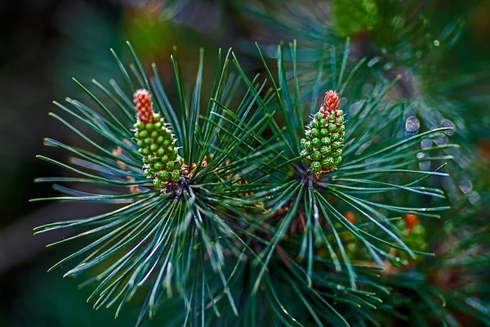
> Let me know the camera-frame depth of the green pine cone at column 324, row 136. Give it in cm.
31.0 cm
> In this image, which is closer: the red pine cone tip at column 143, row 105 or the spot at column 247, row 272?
the red pine cone tip at column 143, row 105
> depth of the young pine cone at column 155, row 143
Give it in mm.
305 mm
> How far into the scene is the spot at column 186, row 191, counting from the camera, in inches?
12.6 in
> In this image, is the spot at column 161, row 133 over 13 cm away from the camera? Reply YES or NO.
YES
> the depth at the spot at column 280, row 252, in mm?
346 mm
